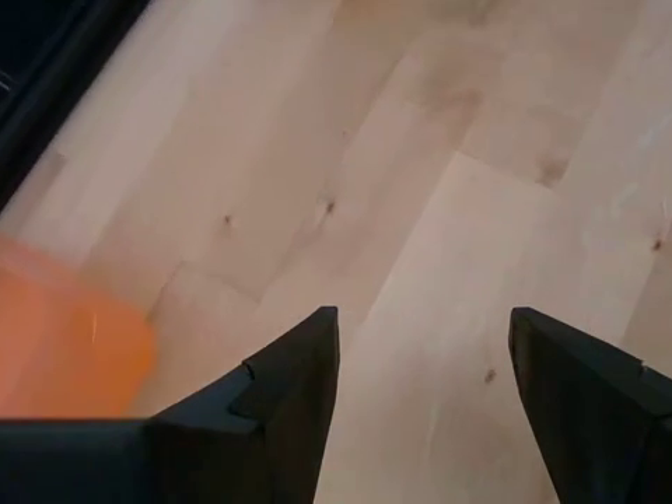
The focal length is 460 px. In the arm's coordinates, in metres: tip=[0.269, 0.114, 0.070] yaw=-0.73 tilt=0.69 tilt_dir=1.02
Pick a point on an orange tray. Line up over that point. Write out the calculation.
Orange tray: pixel (28, 329)
Spot straight below the gripper: (435, 365)
Offset right in the image: about -0.200 m
Offset up in the image: about 0.020 m
Image right, in the arm's axes = (cos(yaw), sin(yaw)) = (cos(-0.73), sin(-0.73)) = (0.745, -0.667)
Image up, in the arm's axes = (-sin(yaw), cos(yaw)) = (0.667, 0.745)
Move = offset right * image right + offset up * image up = -0.200 * (0.745, -0.667) + 0.020 * (0.667, 0.745) = (-0.136, 0.148) m
Target = tip + move = (0.269, 0.114) + (-0.136, 0.148) = (0.133, 0.262) m
Length of the move = sqrt((-0.136)^2 + 0.148^2) = 0.201 m
Lined up already (within 0.02 m)? 0.201 >= 0.02, so no
